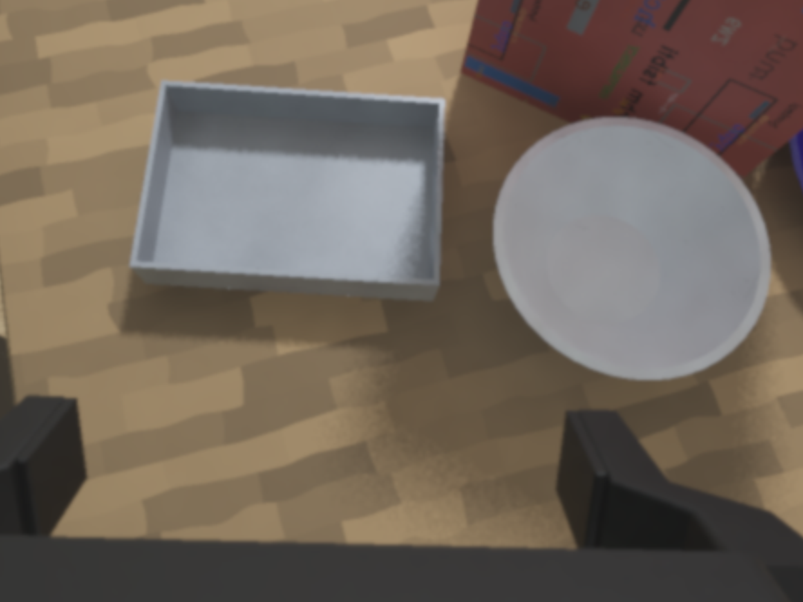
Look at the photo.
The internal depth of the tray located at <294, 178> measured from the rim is 20 mm.
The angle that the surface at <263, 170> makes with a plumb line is 90 degrees.
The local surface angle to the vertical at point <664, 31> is 0 degrees.
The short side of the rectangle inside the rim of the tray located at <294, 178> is 75 mm.
